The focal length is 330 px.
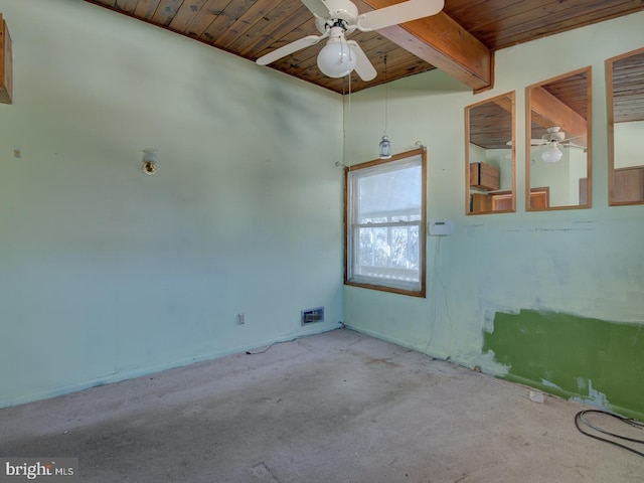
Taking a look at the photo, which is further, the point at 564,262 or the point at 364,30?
the point at 564,262

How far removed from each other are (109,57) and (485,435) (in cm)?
387

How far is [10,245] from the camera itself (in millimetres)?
2318

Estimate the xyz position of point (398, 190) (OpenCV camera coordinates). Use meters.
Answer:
(0.87, -0.57, 3.72)

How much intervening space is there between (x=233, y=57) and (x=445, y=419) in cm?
365

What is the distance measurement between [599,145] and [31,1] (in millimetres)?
4155

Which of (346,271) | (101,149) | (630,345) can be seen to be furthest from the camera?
(346,271)

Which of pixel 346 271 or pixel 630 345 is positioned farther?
pixel 346 271

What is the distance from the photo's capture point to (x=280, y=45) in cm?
312

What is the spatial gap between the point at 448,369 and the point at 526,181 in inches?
69.6

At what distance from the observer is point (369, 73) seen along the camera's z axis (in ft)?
7.71

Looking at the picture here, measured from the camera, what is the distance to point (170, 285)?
296cm

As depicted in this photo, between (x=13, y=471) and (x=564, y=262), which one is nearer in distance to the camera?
(x=13, y=471)

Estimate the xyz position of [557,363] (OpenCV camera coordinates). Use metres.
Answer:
(1.80, 0.93, 2.51)

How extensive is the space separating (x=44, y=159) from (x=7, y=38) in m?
0.78

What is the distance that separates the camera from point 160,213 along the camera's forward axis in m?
2.90

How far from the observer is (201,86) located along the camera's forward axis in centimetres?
312

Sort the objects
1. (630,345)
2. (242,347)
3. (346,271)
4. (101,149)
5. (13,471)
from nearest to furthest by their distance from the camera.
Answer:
(13,471) → (630,345) → (101,149) → (242,347) → (346,271)

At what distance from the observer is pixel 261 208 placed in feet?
11.5

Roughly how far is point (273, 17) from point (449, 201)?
2233 mm

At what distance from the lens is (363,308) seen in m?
4.04

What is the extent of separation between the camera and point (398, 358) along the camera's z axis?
3.27 m

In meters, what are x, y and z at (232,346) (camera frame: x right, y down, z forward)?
(-0.90, 1.07, 3.34)
